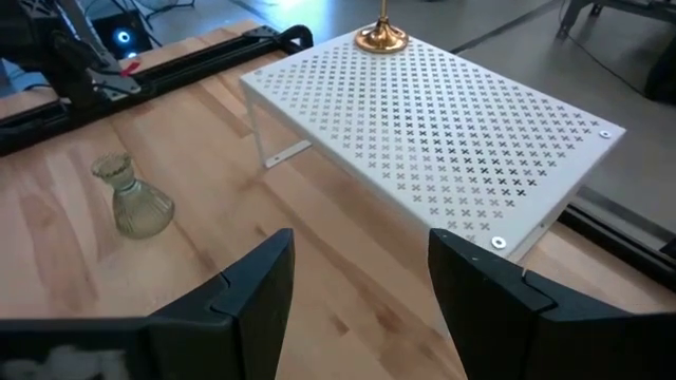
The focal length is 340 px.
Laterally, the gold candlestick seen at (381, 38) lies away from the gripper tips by 1.7 inches right.
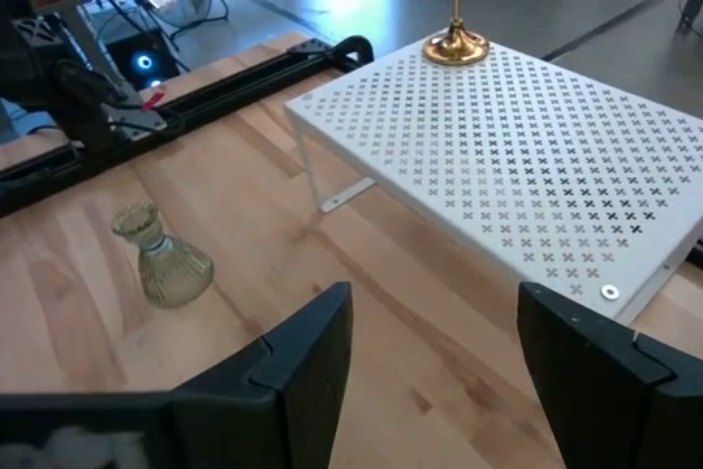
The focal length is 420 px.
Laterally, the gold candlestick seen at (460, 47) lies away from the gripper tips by 1.7 inches right.
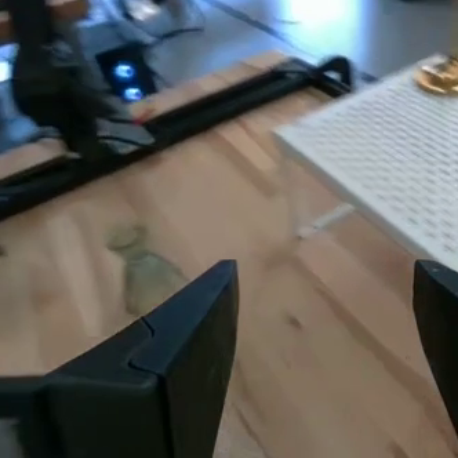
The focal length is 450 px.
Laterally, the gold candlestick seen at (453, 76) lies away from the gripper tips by 5.5 inches right.
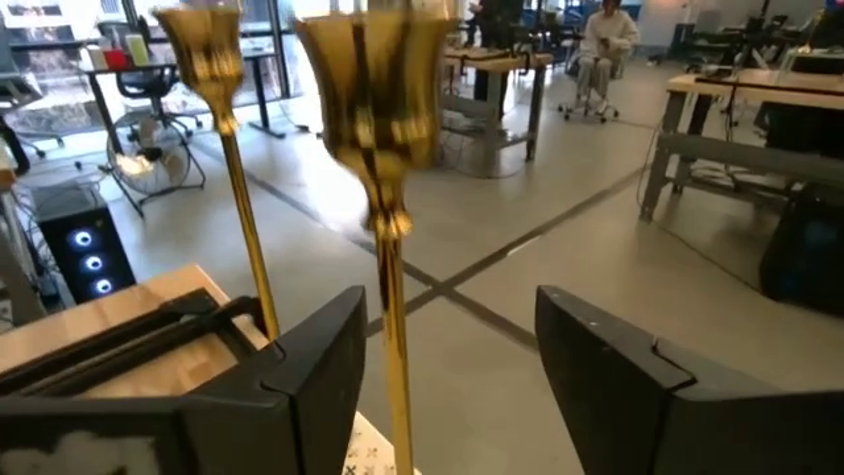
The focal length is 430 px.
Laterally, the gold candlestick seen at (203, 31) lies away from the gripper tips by 3.3 inches left.
